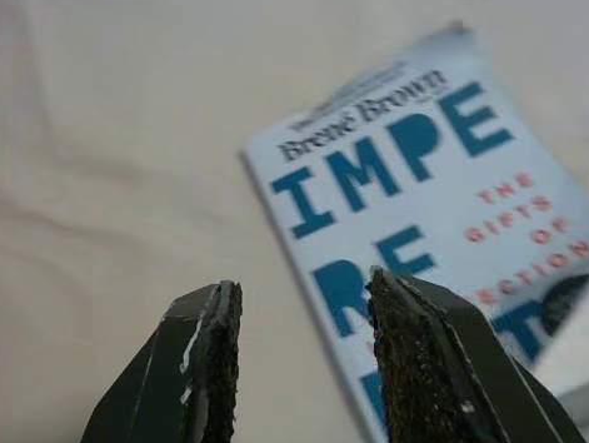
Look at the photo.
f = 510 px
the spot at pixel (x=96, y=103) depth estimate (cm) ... 33.7
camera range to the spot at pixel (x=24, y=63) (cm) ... 36.3
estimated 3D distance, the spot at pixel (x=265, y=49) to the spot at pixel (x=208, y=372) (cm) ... 30.3
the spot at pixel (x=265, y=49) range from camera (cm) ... 34.2
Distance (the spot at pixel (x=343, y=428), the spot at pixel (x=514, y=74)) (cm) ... 23.2
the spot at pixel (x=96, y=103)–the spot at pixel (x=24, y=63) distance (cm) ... 7.9
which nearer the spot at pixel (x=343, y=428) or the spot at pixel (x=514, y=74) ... spot at pixel (x=343, y=428)
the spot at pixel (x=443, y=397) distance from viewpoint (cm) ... 7.0
